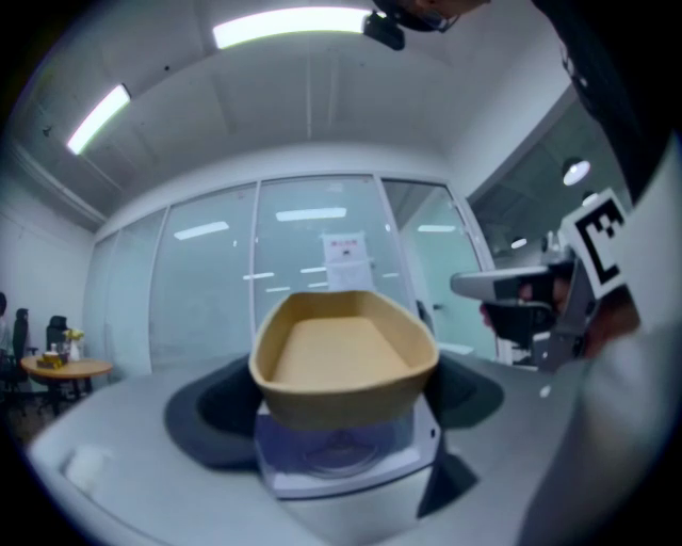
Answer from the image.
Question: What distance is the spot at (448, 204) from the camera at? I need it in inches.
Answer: Estimated at 61.5 in.

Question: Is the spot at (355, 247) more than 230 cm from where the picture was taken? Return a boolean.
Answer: False

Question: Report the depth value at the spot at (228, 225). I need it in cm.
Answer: The depth is 110.4 cm.

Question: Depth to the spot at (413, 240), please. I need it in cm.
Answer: That's 192.7 cm.

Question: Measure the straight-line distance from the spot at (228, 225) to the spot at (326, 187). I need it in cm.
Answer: Close to 87.9 cm.

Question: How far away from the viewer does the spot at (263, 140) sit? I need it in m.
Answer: Roughly 1.452 m from the viewpoint.

